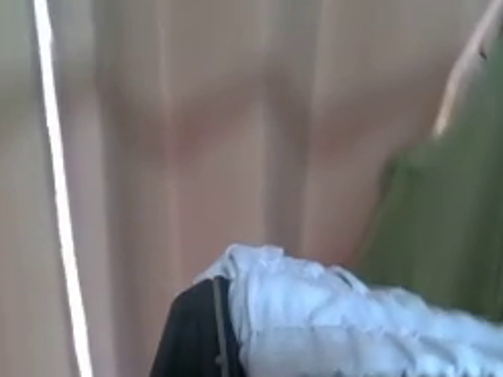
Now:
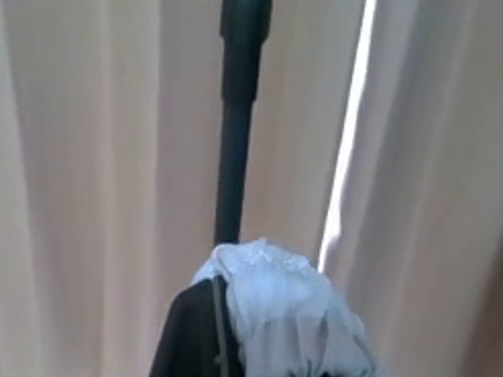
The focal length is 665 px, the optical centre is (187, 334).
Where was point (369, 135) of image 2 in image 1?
[108, 359]
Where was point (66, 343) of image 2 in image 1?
out of view
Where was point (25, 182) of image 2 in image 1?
out of view
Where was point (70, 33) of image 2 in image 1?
out of view
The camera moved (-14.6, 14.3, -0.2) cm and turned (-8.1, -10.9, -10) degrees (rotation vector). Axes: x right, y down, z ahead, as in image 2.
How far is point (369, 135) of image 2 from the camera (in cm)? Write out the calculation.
Same point in image 1: (108, 359)
Lens distortion: small
Corrected for the turn = (108, 359) rotated by (8.1, 10.9, 10) degrees = (240, 262)
Parallax in x = 240 - 369 = -129 px
Pixels from centre = 240 - 187 = 53 px
Depth = (focal length * move right - pixels from centre * move ahead) / parallax = (665 * (-14.6) - 53 * (-0.2)) / (-129) = (-9709 - (-10.6)) / (-129) = -9698.4 / (-129) = 75.2 cm
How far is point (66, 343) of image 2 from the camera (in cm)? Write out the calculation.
Same point in image 1: out of view, so can't triangulate
Depth ~ 103.0 cm
